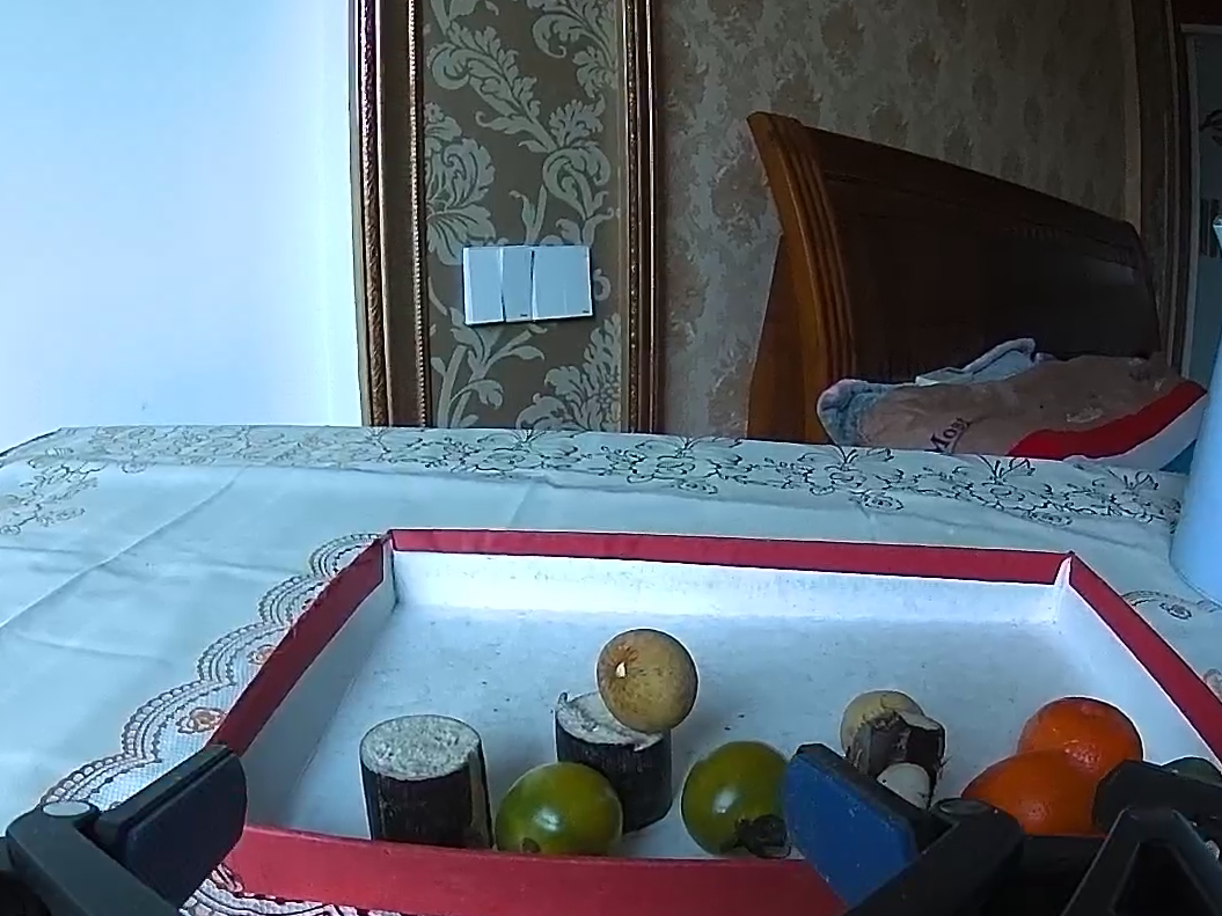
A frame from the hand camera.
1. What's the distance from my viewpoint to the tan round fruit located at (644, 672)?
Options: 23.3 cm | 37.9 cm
23.3 cm
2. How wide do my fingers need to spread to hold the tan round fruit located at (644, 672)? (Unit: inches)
1.1 in.
